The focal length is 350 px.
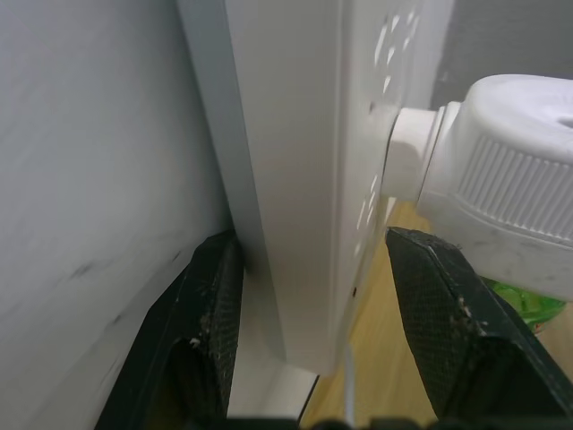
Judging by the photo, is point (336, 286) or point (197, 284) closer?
point (197, 284)

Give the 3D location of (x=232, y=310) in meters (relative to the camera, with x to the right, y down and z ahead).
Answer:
(-0.011, 0.020, 0.074)

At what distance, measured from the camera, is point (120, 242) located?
7.1 centimetres

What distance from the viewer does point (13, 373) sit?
0.197ft

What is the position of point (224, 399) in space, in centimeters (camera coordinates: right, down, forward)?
(-1.2, 3.7, 6.9)

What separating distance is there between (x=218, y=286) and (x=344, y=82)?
4.4cm

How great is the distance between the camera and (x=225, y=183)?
0.252ft

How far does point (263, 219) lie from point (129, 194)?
28 millimetres

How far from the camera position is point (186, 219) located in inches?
3.37

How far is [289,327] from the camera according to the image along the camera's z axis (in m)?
0.110

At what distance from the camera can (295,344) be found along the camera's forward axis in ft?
0.398

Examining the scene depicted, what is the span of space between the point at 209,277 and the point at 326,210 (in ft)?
0.095

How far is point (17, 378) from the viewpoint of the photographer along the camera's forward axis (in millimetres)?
61

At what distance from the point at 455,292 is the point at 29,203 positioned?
0.240ft

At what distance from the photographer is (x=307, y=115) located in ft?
0.210

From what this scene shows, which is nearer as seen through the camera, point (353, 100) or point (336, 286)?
point (353, 100)

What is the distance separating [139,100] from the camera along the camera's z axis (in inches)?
2.59

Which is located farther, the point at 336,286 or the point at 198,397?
the point at 336,286

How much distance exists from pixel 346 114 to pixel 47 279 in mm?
60

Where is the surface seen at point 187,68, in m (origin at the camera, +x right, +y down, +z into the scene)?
(-0.019, -0.028, 0.069)
